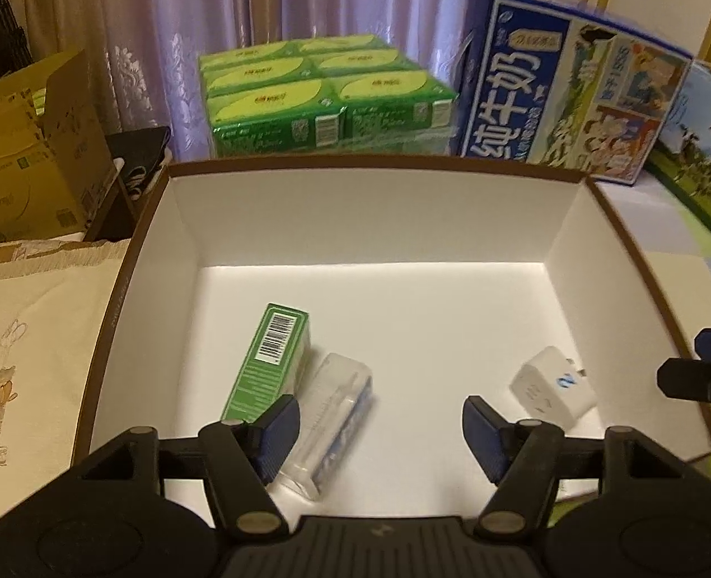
- the white-lined box located at column 375, row 214 observed depth: 0.338 m
- Euclidean distance pixel column 502, row 410 to the white-lined box located at column 375, row 214: 0.186 m
- more remote of pixel column 300, row 279 and pixel column 502, row 410: Pixel column 300, row 279
- closer one (pixel column 77, row 171, pixel column 167, row 203): Pixel column 167, row 203
- pixel column 386, row 488/pixel column 559, row 335 farther from lens: Pixel column 559, row 335
- depth of pixel column 700, row 428: 0.177 m
- distance between pixel column 167, row 203 and pixel column 700, row 428: 0.395 m
